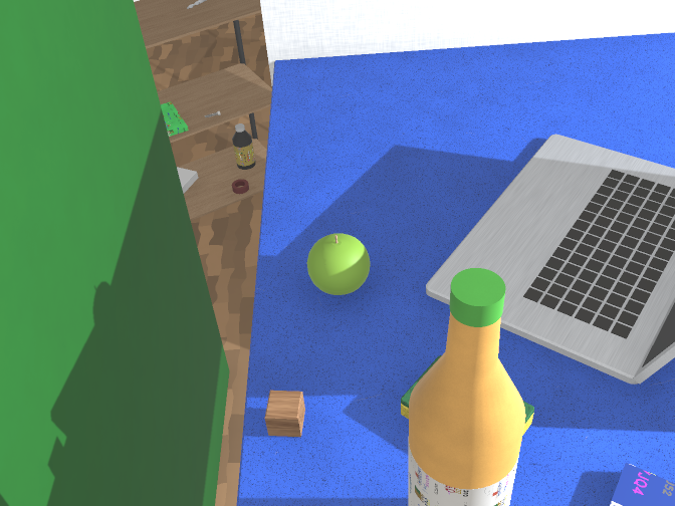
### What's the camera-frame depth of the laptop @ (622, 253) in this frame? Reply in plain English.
The laptop @ (622, 253) sits about 83.2 cm away.

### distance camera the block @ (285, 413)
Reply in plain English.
Around 68.0 cm.

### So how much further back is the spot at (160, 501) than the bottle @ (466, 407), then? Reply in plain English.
Around 71.8 cm, I think.

